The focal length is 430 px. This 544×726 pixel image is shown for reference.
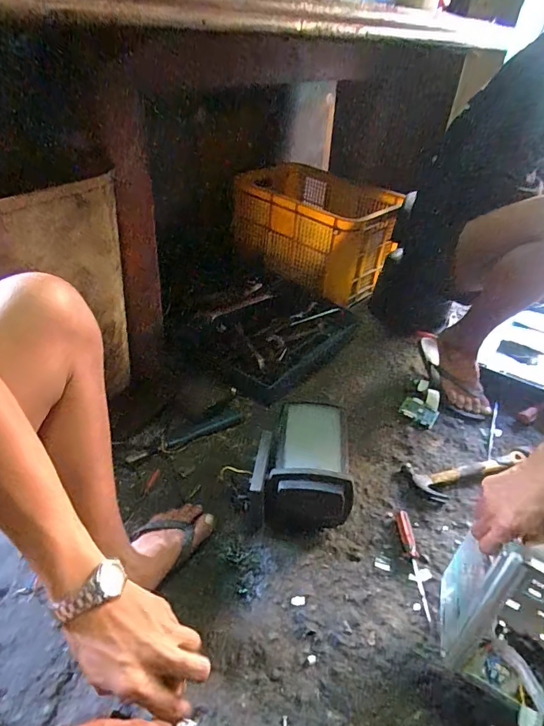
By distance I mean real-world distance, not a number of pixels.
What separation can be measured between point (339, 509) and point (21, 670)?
53.9 cm

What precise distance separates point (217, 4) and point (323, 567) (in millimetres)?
829

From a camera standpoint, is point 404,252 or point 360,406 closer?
point 360,406

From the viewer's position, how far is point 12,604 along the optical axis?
663 millimetres

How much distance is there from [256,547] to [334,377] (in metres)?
0.489

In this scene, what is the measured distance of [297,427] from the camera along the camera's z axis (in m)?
0.822

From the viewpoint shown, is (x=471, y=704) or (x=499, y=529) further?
(x=471, y=704)

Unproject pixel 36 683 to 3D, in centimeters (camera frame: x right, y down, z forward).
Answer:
(-32.6, 44.3, 59.6)

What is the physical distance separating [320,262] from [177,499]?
82.6 cm

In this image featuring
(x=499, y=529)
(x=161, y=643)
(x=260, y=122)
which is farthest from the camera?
(x=260, y=122)

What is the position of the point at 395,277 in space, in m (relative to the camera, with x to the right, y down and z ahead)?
(0.390, -0.270, 1.357)

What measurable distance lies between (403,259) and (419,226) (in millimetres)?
120

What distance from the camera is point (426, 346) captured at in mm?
1154

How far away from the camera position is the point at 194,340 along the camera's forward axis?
111.5cm

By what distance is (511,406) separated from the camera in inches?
41.78

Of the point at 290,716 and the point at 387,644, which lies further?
the point at 387,644

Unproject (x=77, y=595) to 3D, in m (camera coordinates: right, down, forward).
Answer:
(-0.177, 0.212, 0.391)

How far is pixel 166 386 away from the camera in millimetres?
1024

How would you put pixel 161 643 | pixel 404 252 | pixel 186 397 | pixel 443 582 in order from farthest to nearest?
pixel 404 252 > pixel 186 397 > pixel 443 582 > pixel 161 643

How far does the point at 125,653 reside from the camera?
380mm

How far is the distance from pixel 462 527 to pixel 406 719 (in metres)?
0.346

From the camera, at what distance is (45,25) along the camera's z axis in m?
0.499

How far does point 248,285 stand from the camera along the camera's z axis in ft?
4.280
